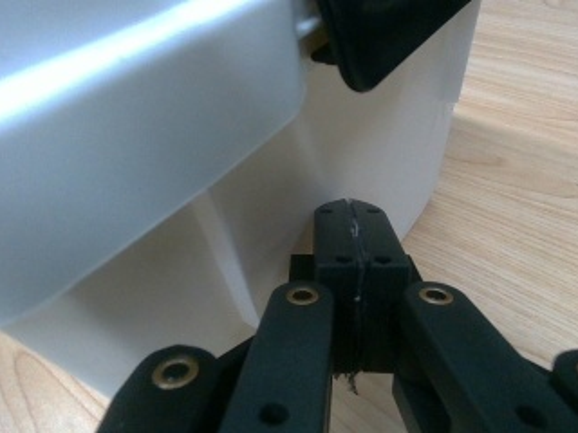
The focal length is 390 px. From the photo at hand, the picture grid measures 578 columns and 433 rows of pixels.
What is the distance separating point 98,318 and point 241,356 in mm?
26

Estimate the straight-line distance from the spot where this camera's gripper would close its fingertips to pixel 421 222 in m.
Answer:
0.09

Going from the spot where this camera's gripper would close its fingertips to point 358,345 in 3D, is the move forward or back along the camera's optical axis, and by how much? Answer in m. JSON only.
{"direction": "back", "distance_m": 0.031}

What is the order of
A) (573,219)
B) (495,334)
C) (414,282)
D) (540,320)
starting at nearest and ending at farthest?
(495,334) < (414,282) < (540,320) < (573,219)

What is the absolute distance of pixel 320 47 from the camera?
7.0 cm

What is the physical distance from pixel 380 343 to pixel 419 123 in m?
0.09

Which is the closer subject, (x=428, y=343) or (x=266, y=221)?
(x=428, y=343)

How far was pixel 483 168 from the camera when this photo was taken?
209mm

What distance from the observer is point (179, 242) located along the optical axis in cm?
7.3

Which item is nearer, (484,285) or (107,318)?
(107,318)

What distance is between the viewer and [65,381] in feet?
0.53

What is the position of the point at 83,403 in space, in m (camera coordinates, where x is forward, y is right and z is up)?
(0.153, -0.078, -0.072)

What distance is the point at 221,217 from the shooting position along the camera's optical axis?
7.6 centimetres

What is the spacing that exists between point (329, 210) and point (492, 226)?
118mm

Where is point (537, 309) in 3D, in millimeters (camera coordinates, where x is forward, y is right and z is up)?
(151, 99, -37)

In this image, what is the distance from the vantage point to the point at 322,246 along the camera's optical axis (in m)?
0.08

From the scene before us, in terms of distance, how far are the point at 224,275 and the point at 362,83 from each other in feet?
0.16

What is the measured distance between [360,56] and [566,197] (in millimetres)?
175

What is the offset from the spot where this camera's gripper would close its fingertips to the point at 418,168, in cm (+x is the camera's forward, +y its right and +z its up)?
(5.0, 4.0, 2.6)

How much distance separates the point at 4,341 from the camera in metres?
0.18

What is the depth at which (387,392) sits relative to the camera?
0.457ft

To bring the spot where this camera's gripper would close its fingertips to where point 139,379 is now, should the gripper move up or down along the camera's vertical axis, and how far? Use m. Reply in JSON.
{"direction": "down", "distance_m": 0.017}

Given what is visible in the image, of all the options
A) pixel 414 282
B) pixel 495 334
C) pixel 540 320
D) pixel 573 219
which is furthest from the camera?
pixel 573 219

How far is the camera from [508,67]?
0.27 meters

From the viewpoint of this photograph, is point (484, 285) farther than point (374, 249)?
Yes

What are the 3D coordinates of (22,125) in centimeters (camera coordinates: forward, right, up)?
(4.4, -2.9, 1.0)

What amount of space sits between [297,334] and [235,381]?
1.3 cm
